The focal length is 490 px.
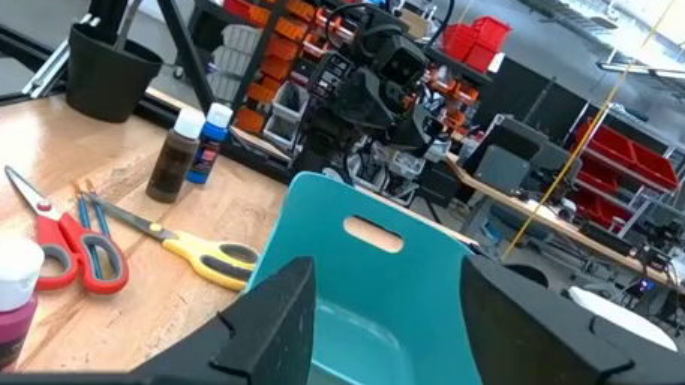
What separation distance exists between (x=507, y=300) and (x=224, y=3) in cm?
412.9

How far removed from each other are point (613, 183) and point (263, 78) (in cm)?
347.2

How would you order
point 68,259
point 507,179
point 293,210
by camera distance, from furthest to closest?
point 507,179, point 293,210, point 68,259

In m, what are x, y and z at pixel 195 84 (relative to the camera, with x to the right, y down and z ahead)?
(-0.220, -0.161, 0.720)

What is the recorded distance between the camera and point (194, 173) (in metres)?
0.598

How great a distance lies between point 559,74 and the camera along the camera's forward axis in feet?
16.217

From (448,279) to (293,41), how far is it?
246.4cm

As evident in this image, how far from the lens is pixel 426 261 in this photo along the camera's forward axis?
0.461m

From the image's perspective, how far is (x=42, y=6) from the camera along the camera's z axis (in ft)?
12.708

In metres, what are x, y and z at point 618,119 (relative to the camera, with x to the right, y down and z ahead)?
(2.820, -0.752, 4.930)

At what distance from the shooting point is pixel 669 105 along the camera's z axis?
494.1cm

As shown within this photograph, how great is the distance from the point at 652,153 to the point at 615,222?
37.21 inches

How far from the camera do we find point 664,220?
11.044 feet

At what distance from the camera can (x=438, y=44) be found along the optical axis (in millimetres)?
2371

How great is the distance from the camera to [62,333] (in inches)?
11.98

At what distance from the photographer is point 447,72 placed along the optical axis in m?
2.291

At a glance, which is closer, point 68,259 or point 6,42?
point 68,259

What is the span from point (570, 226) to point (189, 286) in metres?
2.342

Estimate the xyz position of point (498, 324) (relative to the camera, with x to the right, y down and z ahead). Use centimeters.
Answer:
(2.8, 2.3, 8.6)

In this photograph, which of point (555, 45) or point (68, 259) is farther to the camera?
point (555, 45)

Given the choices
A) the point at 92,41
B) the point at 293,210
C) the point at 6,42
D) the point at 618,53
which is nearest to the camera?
the point at 293,210

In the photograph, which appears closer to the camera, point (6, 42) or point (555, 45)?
point (6, 42)

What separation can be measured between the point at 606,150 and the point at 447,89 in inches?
113.41
